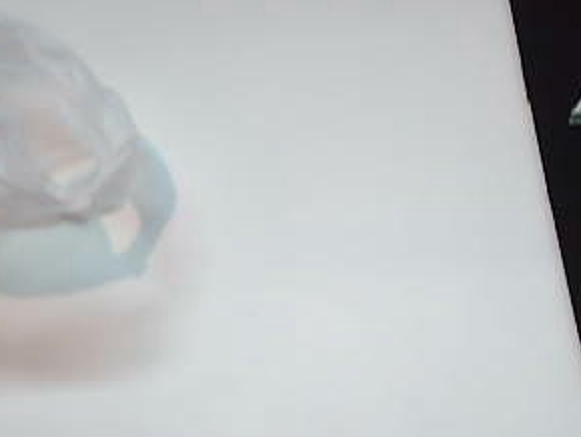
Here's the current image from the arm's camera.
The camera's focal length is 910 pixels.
Relative to the camera, the point at (539, 61) is deeper than the point at (353, 297) by 62 millimetres.
Along the viewing axis, the point at (405, 57) lies beyond the point at (15, 221) by 114 millimetres.
The estimated depth of the point at (389, 127) from the camera is 434 millimetres.
For the point at (365, 415) versus the point at (305, 61), the deeper object is the point at (305, 61).
